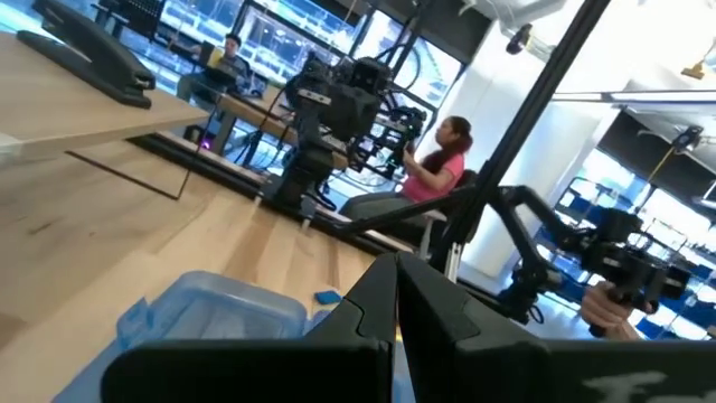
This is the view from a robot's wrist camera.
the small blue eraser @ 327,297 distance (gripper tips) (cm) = 44
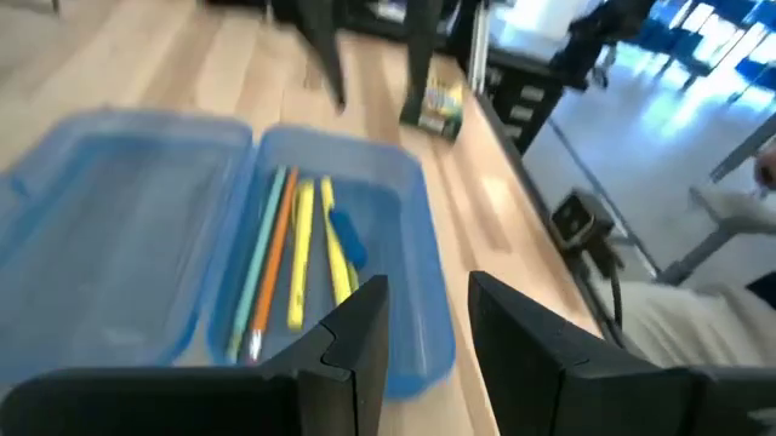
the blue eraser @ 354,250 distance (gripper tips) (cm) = 19
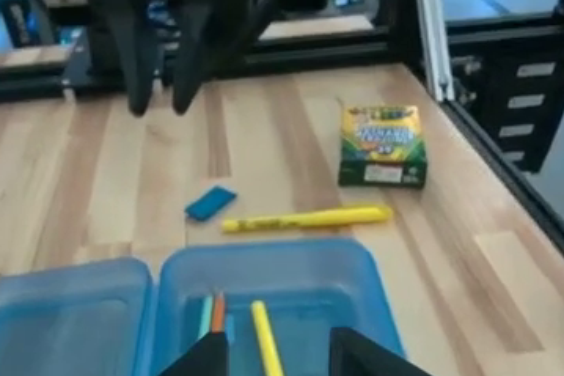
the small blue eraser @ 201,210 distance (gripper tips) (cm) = 33
